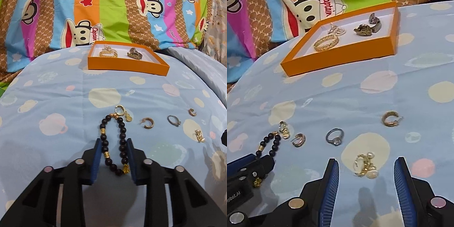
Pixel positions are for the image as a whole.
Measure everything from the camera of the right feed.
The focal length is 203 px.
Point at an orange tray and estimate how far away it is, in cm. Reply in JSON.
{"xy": [339, 62], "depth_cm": 31.7}
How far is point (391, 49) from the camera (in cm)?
28.5
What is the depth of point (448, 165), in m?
0.150
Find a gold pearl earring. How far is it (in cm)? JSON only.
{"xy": [366, 165], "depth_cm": 17.6}
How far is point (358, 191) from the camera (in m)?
0.161
